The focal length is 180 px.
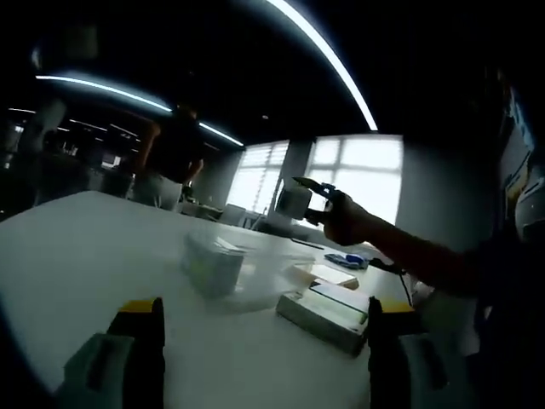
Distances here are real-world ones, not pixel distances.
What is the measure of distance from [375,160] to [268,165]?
2237 millimetres

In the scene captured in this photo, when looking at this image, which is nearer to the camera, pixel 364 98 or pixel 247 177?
pixel 364 98

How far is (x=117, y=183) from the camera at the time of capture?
1561mm

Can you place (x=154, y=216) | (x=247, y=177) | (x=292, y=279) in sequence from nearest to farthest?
(x=292, y=279) < (x=154, y=216) < (x=247, y=177)

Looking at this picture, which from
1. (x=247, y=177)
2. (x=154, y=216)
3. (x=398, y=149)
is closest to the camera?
(x=154, y=216)

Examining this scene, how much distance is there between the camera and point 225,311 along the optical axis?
0.199 meters

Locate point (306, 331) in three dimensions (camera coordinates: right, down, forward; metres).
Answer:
(0.047, 0.150, 0.195)

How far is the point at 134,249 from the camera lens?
264mm

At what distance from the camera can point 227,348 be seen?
0.132 m

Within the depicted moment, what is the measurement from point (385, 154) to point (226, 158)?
4.108 meters

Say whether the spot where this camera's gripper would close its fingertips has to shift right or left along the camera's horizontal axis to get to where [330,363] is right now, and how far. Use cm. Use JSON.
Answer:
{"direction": "right", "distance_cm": 6.6}

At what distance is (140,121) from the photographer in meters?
3.194

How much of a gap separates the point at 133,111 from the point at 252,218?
4079mm

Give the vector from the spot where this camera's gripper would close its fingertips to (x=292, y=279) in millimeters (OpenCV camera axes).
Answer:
(46, 70, 200)

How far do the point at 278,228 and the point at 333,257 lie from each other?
7.211 ft

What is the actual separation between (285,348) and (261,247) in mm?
614

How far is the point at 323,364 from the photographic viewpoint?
0.131 metres

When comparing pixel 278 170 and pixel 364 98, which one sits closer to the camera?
pixel 364 98

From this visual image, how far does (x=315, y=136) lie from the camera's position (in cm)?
298.9

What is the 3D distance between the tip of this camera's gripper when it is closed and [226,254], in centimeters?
11.9

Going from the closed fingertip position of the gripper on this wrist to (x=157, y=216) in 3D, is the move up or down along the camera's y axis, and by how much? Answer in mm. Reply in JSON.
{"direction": "up", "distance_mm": 50}

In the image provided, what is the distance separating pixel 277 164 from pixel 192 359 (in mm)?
3673

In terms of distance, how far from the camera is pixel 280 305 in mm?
232

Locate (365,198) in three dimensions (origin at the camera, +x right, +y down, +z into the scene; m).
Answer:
(1.284, -0.239, 2.158)

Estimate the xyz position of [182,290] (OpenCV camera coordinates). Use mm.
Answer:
(-118, 102, 209)

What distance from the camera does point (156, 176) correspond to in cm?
113.3

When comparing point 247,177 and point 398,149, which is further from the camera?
point 247,177
